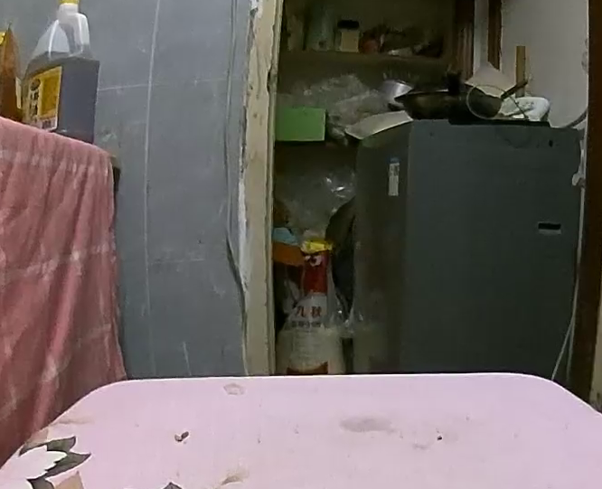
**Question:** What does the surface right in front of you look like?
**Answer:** Pale pink tabletop with a floral pattern

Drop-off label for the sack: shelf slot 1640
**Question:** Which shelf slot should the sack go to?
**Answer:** The sack should go to shelf slot 1640.

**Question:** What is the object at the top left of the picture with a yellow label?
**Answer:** A large plastic jug

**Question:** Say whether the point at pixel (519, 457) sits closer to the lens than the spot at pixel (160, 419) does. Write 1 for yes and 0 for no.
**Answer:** 1

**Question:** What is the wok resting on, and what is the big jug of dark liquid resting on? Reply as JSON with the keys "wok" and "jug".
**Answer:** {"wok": "on top of the dark grey fridge-like cabinet", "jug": "on the surface covered by the checked cloth"}

